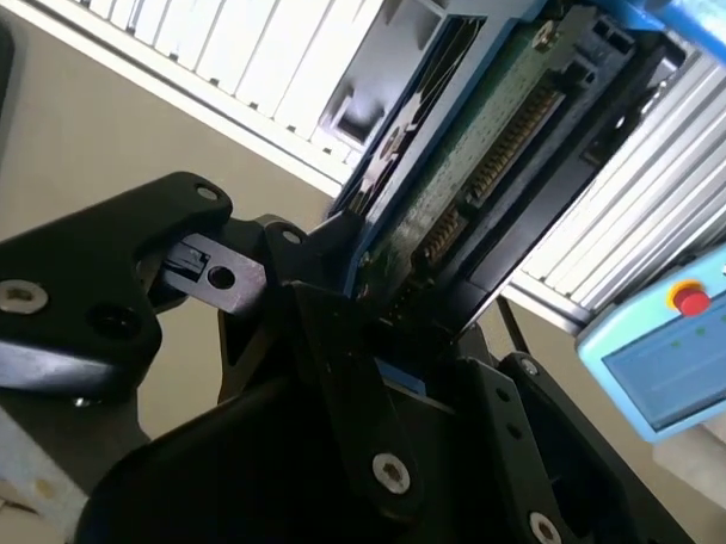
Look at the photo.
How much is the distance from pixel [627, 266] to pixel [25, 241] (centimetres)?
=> 57 cm
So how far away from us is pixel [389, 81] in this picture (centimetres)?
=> 42 cm
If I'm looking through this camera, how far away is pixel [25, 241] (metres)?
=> 0.07 m
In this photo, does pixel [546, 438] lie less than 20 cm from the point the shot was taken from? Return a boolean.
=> True
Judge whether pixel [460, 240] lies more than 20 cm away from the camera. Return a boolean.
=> False
